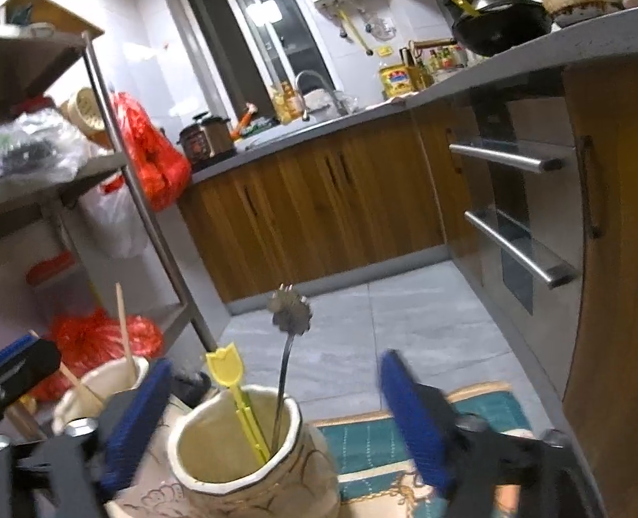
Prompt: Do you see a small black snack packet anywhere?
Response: No.

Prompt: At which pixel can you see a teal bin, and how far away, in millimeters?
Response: No teal bin in view.

Prompt: Is there a yellow plastic utensil in this image?
Response: Yes.

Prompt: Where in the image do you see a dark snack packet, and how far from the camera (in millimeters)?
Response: Not in view.

